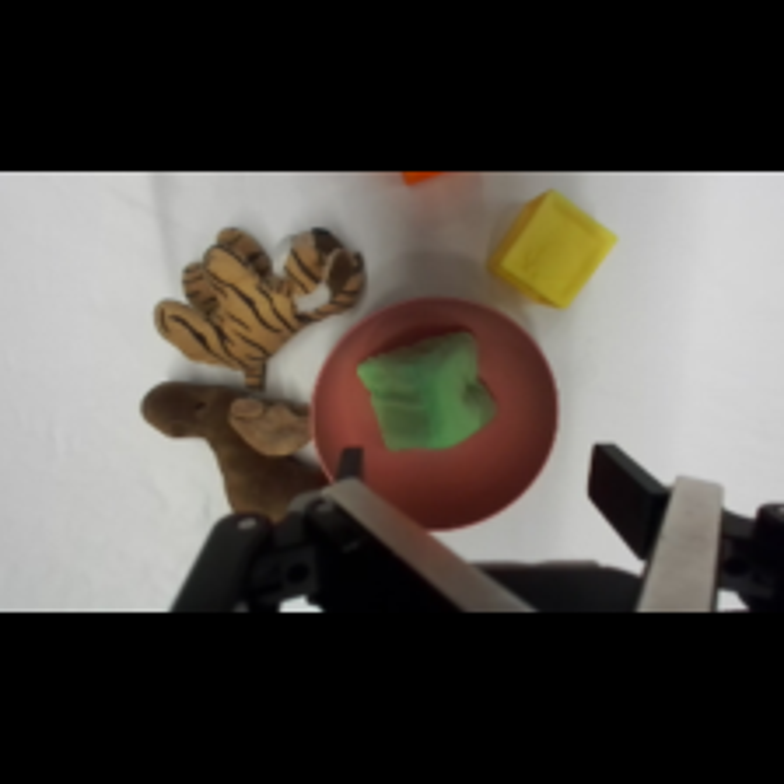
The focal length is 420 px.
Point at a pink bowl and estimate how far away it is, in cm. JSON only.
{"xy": [470, 484], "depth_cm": 34.6}
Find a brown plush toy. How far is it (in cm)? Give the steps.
Position in the image: (239, 313)
Edges: (197, 359), (323, 232)
Size in the image = sqrt((323 - 197)^2 + (359 - 232)^2) = 179 px
Real size ≈ 12.2 cm
Distance from the camera = focal length * real size / size in the image = 420 * 12.2 / 179 = 28.6 cm
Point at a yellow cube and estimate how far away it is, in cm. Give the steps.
Position in the image: (554, 250)
Edges: (517, 225), (587, 278)
Size in the image = sqrt((587 - 517)^2 + (278 - 225)^2) = 88 px
Real size ≈ 5.9 cm
Distance from the camera = focal length * real size / size in the image = 420 * 5.9 / 88 = 28.2 cm
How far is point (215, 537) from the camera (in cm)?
9.7
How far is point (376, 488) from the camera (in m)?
0.338
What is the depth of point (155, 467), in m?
0.379
